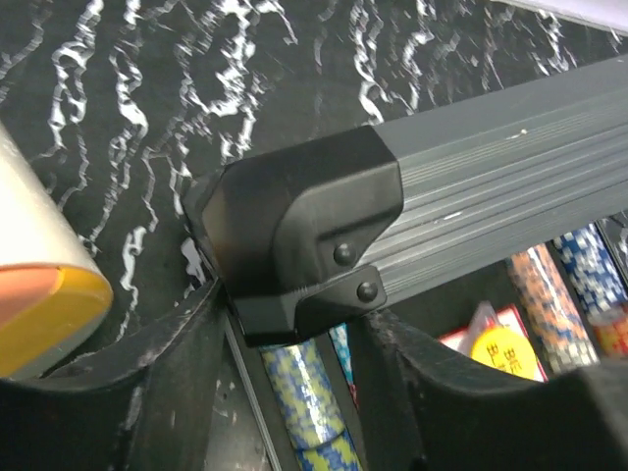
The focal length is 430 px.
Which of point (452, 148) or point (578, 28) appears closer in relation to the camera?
point (452, 148)

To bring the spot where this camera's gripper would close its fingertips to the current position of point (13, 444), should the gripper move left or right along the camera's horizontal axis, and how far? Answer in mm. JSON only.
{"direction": "left", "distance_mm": 19}

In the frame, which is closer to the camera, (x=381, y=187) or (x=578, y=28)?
(x=381, y=187)

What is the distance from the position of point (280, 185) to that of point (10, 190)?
0.134 m

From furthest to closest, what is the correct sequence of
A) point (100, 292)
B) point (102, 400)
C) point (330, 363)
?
point (330, 363) → point (100, 292) → point (102, 400)

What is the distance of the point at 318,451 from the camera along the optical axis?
0.273 metres

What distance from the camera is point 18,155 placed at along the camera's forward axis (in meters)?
0.206

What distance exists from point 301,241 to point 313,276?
1.0 cm

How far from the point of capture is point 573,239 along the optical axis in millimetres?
353

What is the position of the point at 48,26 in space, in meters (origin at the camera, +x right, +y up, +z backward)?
(-0.239, 0.188, -0.367)

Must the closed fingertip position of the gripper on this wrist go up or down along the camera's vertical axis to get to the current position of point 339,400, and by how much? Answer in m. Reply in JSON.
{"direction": "down", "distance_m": 0.096}

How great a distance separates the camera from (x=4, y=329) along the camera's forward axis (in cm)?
16.1

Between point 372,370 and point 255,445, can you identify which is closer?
point 372,370

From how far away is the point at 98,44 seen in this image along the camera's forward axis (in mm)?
374

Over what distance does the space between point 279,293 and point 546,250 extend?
0.990ft

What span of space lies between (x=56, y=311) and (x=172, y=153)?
0.210 metres

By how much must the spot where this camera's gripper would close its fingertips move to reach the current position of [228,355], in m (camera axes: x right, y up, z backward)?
(-0.058, -0.077, -0.186)

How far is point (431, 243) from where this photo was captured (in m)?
0.122

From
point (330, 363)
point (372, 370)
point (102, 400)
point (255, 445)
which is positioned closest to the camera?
point (102, 400)

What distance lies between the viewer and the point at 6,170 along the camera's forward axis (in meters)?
0.177

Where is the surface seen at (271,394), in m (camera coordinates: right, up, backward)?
(-0.029, -0.108, -0.285)

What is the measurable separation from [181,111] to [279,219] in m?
0.312

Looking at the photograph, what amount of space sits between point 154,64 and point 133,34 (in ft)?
0.116

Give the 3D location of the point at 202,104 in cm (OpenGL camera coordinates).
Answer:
(-10.2, 11.9, -38.2)

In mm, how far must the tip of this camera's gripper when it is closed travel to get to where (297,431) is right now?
167

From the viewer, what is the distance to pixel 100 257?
13.10 inches

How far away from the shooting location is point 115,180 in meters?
0.349
